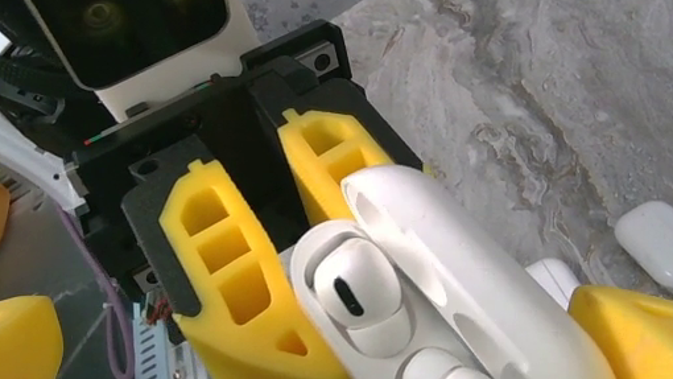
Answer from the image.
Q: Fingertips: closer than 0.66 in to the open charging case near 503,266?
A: no
